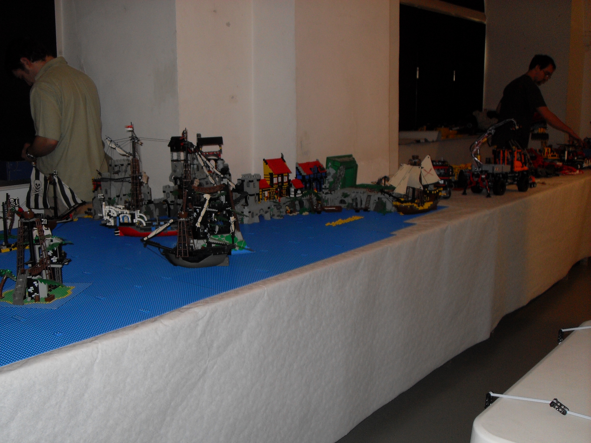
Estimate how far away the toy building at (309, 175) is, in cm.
326.5
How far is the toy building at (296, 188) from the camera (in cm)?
309.1
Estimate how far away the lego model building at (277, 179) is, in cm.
307.0
